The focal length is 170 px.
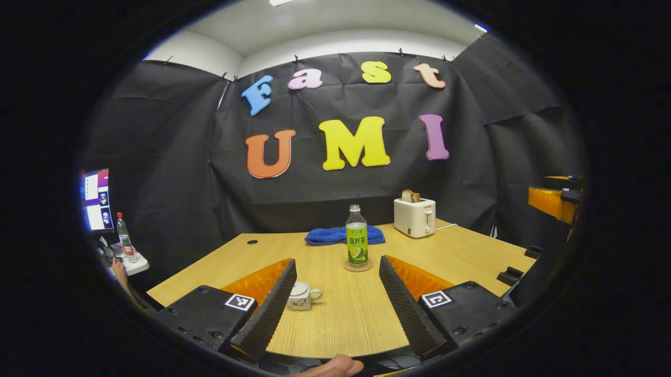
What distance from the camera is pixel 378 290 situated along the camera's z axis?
30.7 cm

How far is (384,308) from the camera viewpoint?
0.238 metres

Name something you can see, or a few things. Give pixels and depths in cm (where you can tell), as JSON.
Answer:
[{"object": "red cap", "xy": [120, 215]}, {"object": "small round coaster", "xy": [358, 267], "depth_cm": 42.0}, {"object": "folded blue towel", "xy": [344, 236]}, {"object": "light wooden table", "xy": [341, 313], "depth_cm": 23.9}]

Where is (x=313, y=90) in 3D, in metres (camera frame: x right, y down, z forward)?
(-0.127, -0.682, 0.819)

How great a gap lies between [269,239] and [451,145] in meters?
1.073

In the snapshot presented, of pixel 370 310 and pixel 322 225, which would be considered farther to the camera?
pixel 322 225

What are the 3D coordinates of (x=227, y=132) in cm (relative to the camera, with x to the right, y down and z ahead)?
(-67.5, -42.6, 84.0)

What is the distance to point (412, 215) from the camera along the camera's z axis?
22.55 inches

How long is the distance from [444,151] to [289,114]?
0.878 m

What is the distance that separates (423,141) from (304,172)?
632mm

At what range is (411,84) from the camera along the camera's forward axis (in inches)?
28.54

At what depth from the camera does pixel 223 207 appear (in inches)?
32.67

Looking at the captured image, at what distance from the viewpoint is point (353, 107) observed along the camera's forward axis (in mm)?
792

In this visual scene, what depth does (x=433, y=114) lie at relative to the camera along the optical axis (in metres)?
0.698

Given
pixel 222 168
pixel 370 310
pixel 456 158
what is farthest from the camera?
pixel 222 168

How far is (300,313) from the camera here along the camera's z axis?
242mm

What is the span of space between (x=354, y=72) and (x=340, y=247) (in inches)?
43.10

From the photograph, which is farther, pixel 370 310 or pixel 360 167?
pixel 360 167
